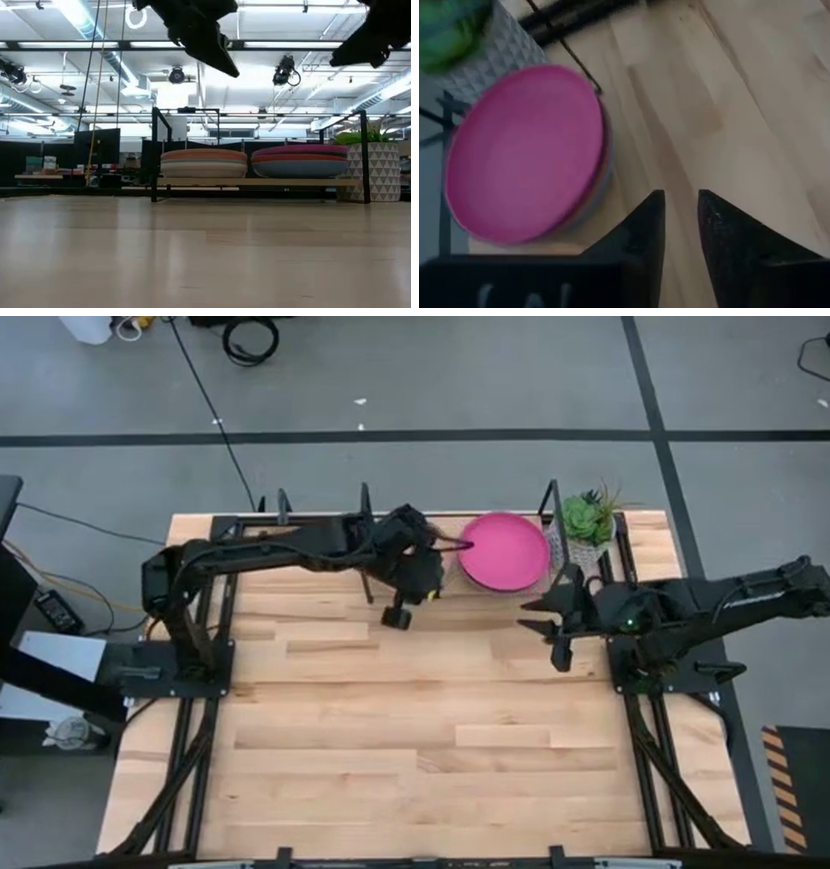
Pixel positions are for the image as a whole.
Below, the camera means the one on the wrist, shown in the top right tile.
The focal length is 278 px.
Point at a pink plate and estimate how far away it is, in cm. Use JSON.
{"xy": [526, 154], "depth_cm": 29.2}
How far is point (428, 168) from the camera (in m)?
1.591
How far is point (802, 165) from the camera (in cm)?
29.8
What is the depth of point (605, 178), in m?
0.276
